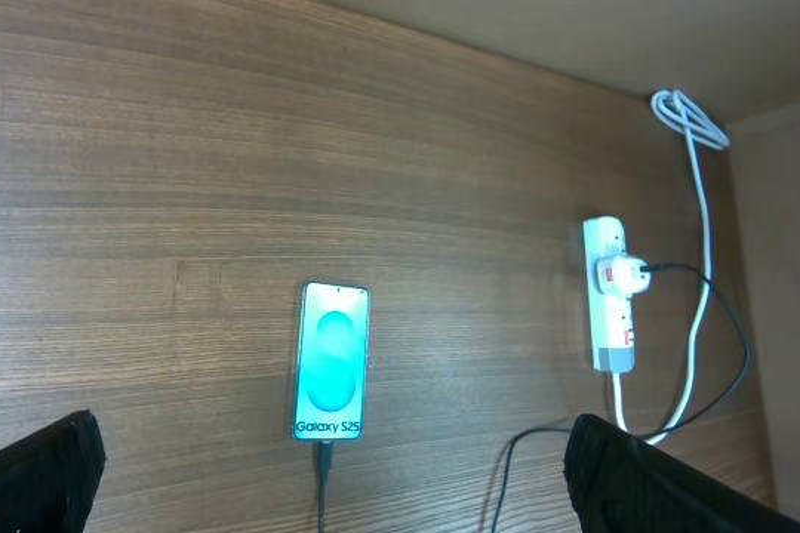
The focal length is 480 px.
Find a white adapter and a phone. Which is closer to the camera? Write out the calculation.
White adapter: pixel (618, 280), depth ~ 59.4 cm
Phone: pixel (335, 305), depth ~ 46.2 cm
Compare the depths: 46.2 < 59.4
Closer: phone
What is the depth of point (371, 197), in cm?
50.5
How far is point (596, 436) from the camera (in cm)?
8.6
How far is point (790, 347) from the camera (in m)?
0.783
